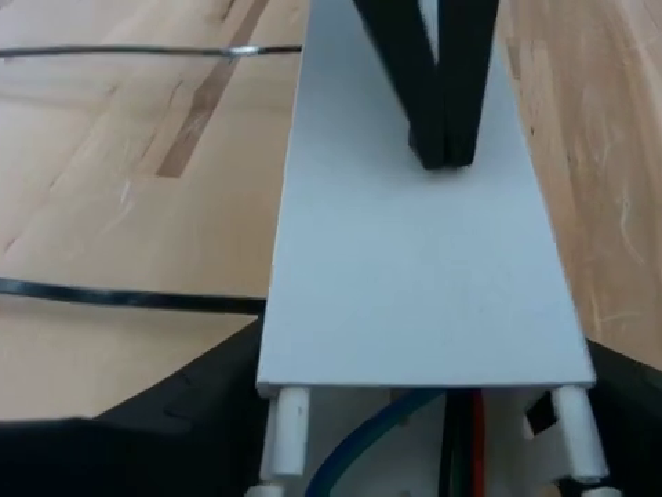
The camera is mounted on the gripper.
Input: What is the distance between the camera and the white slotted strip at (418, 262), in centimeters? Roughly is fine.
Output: 9
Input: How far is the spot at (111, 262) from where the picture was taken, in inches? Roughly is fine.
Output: 6
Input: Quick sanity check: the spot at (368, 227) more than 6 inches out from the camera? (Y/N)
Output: N
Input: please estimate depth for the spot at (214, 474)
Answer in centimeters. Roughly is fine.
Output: 6
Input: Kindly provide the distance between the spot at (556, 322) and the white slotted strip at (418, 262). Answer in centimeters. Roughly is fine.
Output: 3
